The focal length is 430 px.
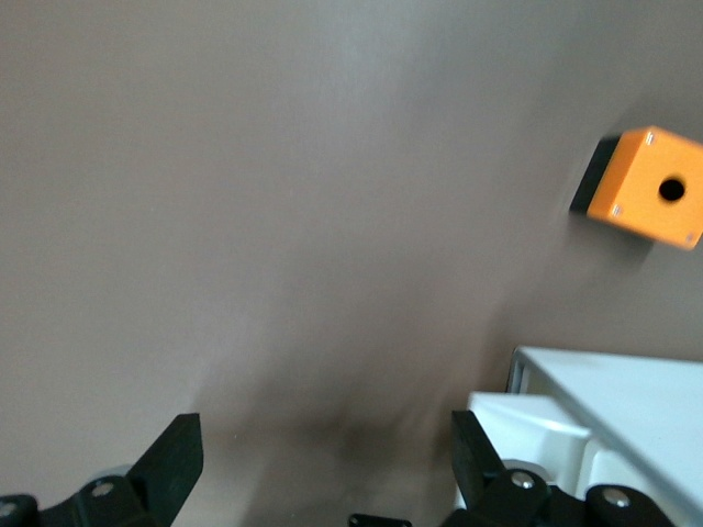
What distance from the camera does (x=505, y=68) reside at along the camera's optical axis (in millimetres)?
368

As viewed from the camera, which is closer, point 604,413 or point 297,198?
point 604,413

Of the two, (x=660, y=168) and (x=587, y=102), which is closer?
(x=660, y=168)

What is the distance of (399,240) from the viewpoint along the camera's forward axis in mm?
398

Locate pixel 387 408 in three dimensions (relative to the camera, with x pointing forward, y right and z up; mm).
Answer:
(431, 34, -146)

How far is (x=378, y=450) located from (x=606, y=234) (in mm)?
310

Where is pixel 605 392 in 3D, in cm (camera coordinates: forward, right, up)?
(32.0, 19.1, -9.7)

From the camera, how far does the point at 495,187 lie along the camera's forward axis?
0.39 meters

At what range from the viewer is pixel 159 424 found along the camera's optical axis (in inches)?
17.04

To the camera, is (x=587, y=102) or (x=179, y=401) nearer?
(x=587, y=102)

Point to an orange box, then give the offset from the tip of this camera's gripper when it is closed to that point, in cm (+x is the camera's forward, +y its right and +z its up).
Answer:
(647, 187), offset (16.4, 23.9, 12.1)

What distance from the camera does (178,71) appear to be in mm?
367

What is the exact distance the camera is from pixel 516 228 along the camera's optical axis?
1.296 feet

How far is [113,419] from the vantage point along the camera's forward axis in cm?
43.2

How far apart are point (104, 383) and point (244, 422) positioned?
0.14 metres

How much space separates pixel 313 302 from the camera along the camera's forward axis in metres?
0.41

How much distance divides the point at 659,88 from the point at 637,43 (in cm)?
4.4

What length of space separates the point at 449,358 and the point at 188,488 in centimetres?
32.1
